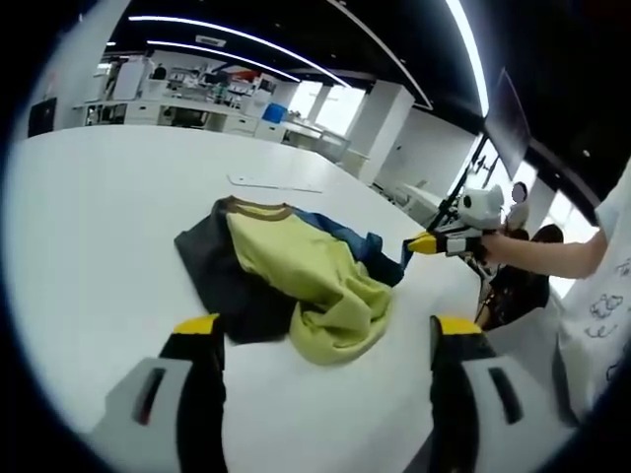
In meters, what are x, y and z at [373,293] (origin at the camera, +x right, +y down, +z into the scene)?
(0.061, 0.080, 0.249)

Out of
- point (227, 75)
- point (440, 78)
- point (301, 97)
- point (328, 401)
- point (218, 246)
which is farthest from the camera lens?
point (301, 97)

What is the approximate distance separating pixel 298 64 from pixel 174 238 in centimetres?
691.9

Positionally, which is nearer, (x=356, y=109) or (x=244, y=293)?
(x=244, y=293)

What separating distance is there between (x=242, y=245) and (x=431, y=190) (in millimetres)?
5133

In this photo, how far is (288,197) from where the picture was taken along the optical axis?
51.2 cm

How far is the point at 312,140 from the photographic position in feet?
10.043

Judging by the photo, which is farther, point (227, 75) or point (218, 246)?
point (227, 75)

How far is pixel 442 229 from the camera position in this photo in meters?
0.337

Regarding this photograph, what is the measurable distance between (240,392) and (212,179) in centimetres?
43.6

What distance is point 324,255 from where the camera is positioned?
1.134ft

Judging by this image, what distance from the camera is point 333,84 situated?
17.854ft

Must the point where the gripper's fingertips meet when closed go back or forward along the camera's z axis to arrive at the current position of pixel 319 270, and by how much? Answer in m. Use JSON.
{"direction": "forward", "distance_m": 0.088}

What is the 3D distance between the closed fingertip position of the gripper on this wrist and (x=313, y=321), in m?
0.096

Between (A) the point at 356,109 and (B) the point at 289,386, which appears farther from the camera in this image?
(A) the point at 356,109

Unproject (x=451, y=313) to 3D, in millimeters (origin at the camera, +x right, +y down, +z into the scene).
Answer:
(273, 183, 362)

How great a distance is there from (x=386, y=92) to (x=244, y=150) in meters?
4.495

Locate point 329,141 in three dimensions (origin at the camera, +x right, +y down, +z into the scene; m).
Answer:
(0.069, -1.264, 2.785)

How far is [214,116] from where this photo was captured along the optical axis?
215.4 cm

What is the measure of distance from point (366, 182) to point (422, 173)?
1467 millimetres

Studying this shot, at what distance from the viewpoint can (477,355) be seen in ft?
0.200

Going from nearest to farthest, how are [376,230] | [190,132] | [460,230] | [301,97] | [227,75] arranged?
[460,230] < [376,230] < [190,132] < [227,75] < [301,97]

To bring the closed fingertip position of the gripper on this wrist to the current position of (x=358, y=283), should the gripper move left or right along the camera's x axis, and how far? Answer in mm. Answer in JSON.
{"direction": "right", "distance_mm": 45}

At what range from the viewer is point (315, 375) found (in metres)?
0.173

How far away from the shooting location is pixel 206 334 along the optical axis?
78 millimetres

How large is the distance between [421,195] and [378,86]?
3.415m

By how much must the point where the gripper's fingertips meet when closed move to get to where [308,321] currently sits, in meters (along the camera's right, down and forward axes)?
(-0.016, 0.049, 0.084)
